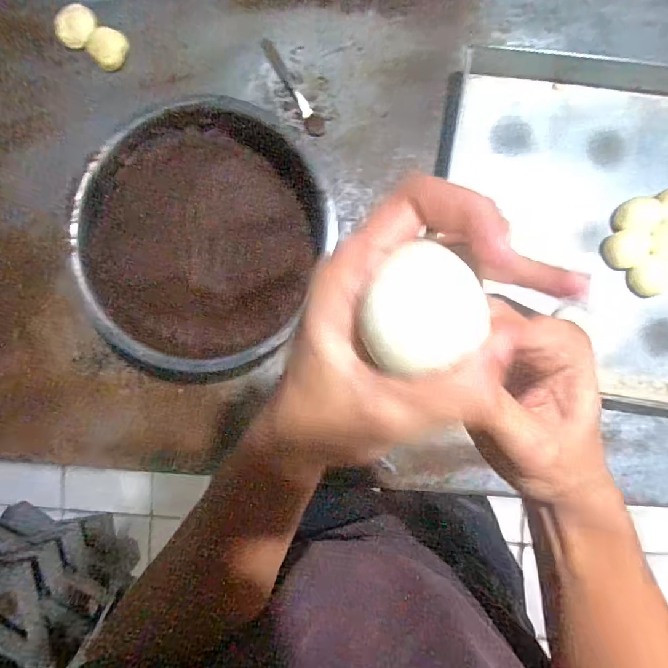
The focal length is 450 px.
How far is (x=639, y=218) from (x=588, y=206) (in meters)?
0.092

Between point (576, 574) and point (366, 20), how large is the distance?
795 mm

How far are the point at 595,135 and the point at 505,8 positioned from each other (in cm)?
24.0

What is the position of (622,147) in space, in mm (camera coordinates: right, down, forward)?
(437, -282, 677)

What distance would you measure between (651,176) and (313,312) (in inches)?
29.12

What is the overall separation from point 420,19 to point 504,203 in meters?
0.318

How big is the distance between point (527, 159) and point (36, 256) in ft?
2.897

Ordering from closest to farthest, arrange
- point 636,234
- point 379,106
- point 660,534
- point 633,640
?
point 633,640
point 636,234
point 379,106
point 660,534

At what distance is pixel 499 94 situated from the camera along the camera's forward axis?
686mm

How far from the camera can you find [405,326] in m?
0.159

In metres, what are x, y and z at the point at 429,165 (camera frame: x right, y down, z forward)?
(0.146, -0.259, 0.688)

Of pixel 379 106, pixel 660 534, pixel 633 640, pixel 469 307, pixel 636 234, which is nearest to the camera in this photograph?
pixel 469 307

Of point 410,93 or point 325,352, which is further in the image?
point 410,93

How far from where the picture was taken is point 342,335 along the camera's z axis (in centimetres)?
17.6

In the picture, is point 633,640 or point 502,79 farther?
point 502,79

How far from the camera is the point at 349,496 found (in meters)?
0.496

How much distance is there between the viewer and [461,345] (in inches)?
6.25

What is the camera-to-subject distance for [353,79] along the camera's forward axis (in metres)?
0.710

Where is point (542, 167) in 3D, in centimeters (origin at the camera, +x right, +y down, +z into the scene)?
(33.4, -26.7, 71.8)

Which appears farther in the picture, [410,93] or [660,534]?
[660,534]

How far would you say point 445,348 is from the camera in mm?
159

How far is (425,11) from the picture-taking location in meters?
0.707

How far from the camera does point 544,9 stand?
689 millimetres
